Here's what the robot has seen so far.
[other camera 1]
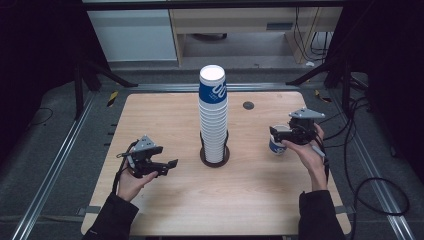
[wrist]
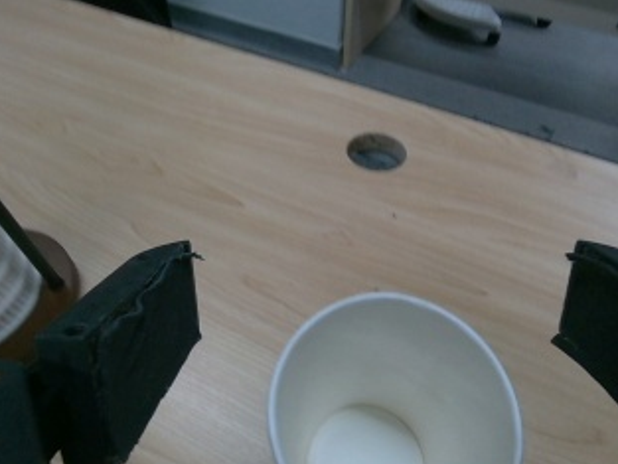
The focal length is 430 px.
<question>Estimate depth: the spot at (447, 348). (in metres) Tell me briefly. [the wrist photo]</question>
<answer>Somewhere near 0.152 m.</answer>
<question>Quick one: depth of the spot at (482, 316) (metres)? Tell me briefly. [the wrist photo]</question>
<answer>Its depth is about 0.248 m.</answer>
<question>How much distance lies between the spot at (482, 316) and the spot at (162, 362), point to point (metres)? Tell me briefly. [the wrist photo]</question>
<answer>approx 0.217 m</answer>
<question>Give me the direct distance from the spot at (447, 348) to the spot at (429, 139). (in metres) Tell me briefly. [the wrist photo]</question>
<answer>The distance is about 0.247 m.</answer>
